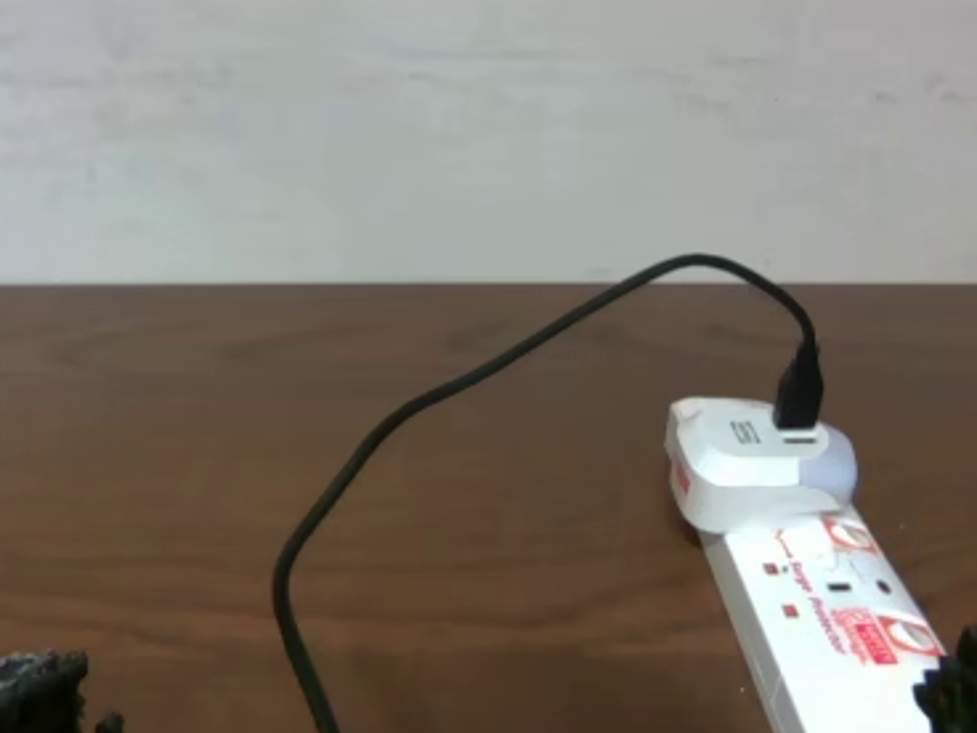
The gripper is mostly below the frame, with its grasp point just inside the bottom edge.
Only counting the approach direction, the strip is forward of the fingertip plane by 16.5 centimeters.
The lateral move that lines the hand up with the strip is 12.2 centimeters to the right.
